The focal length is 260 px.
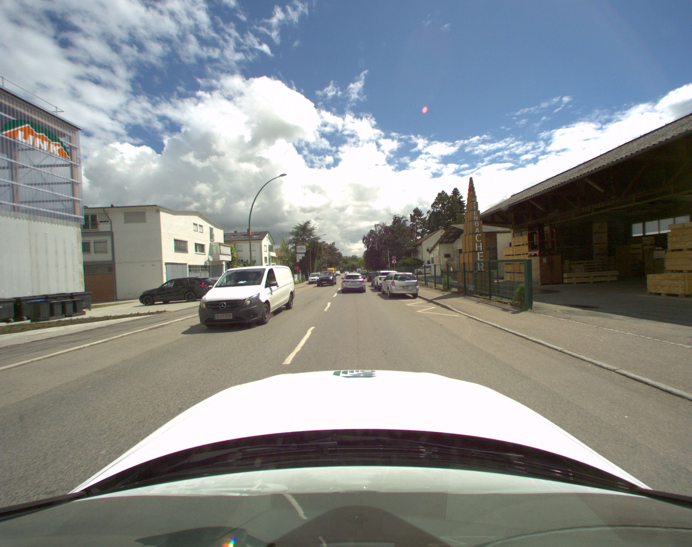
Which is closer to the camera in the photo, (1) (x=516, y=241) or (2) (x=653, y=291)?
(2) (x=653, y=291)

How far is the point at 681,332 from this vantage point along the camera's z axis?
17.6 feet

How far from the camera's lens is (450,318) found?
8310 millimetres

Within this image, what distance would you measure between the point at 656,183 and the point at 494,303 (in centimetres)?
1028

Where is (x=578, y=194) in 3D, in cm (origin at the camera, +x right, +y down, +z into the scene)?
(1216, -408, 1380)

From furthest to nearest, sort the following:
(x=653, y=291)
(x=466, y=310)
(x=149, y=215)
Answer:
(x=149, y=215) → (x=653, y=291) → (x=466, y=310)

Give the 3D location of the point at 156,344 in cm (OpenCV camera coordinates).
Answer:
(-461, 170, 615)

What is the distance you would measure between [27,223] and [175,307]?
1027 cm

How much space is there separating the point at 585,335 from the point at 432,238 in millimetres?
52888

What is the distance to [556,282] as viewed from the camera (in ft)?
57.3

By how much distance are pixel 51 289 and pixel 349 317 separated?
20143mm

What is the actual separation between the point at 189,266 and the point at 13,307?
69.5ft

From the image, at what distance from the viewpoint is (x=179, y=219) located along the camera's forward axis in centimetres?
3085

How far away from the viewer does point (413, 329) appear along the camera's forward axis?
680 cm

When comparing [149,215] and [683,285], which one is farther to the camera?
[149,215]

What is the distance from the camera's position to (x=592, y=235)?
865 inches

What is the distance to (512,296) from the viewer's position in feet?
32.9

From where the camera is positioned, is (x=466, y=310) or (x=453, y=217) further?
(x=453, y=217)

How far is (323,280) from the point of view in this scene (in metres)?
29.8

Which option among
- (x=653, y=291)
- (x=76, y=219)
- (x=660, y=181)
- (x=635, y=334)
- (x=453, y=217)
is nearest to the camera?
(x=635, y=334)

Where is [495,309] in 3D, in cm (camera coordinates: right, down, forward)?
(520, 132, 932)

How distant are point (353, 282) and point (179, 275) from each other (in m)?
23.6

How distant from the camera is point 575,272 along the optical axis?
62.4 ft
